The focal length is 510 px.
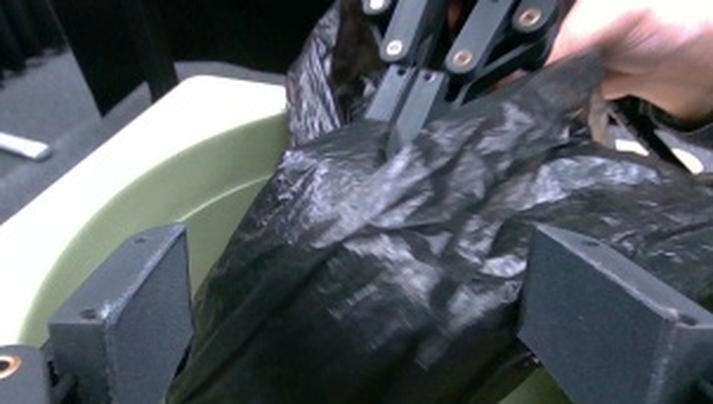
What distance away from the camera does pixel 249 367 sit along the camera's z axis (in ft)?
0.42

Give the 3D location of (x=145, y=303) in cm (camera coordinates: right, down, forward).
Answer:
(-3.2, 1.5, 7.5)

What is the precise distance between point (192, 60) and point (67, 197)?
1409 millimetres

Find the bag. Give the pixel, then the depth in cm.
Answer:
(367, 258), 12.3 cm

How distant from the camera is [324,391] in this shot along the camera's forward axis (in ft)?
0.39

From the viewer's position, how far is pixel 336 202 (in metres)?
0.13

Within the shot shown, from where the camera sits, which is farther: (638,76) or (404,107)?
(638,76)

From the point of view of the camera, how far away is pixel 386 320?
0.384ft

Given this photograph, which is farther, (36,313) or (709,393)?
(36,313)

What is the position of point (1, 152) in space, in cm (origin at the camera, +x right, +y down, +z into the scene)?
(-130.9, -18.5, 178.0)

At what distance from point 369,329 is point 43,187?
1.81m

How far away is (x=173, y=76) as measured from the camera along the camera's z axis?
174.9 cm

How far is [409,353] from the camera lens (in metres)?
0.12

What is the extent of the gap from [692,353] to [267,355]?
0.09 metres

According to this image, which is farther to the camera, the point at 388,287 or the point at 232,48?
the point at 232,48

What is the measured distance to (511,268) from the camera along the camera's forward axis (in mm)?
117

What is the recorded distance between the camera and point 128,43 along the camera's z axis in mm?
1588
